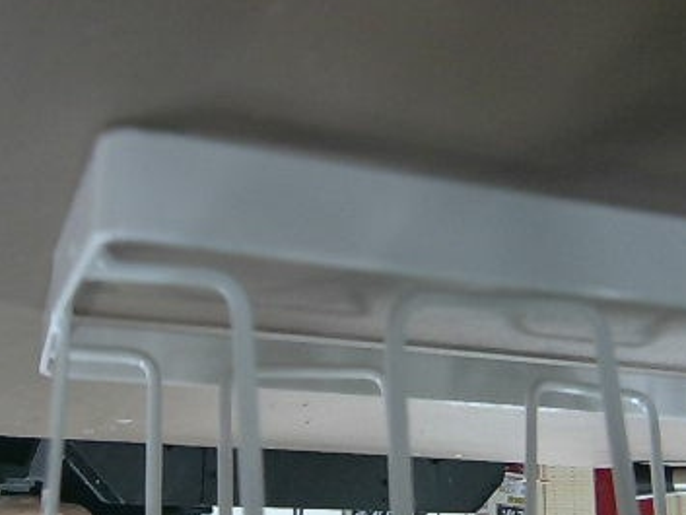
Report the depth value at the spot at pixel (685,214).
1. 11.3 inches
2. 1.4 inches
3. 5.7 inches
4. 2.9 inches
3
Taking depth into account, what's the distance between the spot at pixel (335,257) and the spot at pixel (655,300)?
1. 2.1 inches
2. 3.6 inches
1
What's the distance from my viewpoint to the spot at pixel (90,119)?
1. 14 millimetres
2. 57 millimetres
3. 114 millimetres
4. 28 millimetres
3
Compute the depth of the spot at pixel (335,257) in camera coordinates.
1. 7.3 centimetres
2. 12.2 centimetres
2
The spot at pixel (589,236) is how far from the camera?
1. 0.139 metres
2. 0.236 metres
1
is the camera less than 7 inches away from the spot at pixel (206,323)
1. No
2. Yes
1
